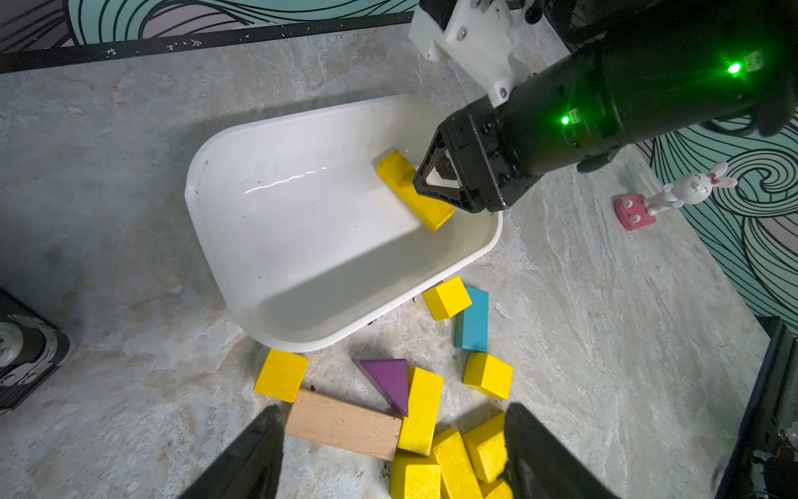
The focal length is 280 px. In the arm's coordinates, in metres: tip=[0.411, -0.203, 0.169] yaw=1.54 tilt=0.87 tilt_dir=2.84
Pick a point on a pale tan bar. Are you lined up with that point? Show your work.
Pale tan bar: at (341, 425)
Where the gripper would land if lowered straight down: (337, 385)
Gap right in the picture: about 0.003 m
Gap up in the picture: about -0.027 m
Picture right, in the arm's axes = (cos(yaw), sin(yaw)) = (cos(1.54), sin(1.54)) = (0.031, 1.000)
Picture up, in the arm's axes = (-sin(yaw), cos(yaw)) = (-1.000, 0.031)
Move = gap right * picture right + gap up * picture up = 0.003 * (0.031, 1.000) + (-0.027) * (-1.000, 0.031) = (0.027, 0.002) m
New position = tip + move = (0.411, -0.203) + (0.027, 0.002) = (0.438, -0.201) m
Length of the move = sqrt(0.027^2 + 0.002^2) = 0.027 m
Lined up (within 0.02 m)? 0.027 >= 0.02, so no
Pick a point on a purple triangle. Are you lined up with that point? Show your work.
Purple triangle: at (389, 379)
Where the gripper would land if lowered straight down: (337, 385)
Gap right in the picture: about 0.038 m
Gap up in the picture: about 0.004 m
Picture right, in the arm's axes = (cos(yaw), sin(yaw)) = (cos(1.54), sin(1.54)) = (0.031, 1.000)
Picture up, in the arm's axes = (-sin(yaw), cos(yaw)) = (-1.000, 0.031)
Move = gap right * picture right + gap up * picture up = 0.038 * (0.031, 1.000) + 0.004 * (-1.000, 0.031) = (-0.003, 0.038) m
New position = tip + move = (0.411, -0.203) + (-0.003, 0.038) = (0.408, -0.165) m
Length of the move = sqrt((-0.003)^2 + 0.038^2) = 0.038 m
Lined up (within 0.02 m)? 0.038 >= 0.02, so no
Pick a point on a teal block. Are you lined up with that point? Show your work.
Teal block: at (473, 319)
Where the gripper would land if lowered straight down: (337, 385)
Gap right in the picture: about 0.130 m
Gap up in the picture: about 0.054 m
Picture right, in the arm's axes = (cos(yaw), sin(yaw)) = (cos(1.54), sin(1.54)) = (0.031, 1.000)
Picture up, in the arm's axes = (-sin(yaw), cos(yaw)) = (-1.000, 0.031)
Move = gap right * picture right + gap up * picture up = 0.130 * (0.031, 1.000) + 0.054 * (-1.000, 0.031) = (-0.050, 0.132) m
New position = tip + move = (0.411, -0.203) + (-0.050, 0.132) = (0.361, -0.071) m
Length of the move = sqrt((-0.050)^2 + 0.132^2) = 0.141 m
Lined up (within 0.02 m)? 0.141 >= 0.02, so no
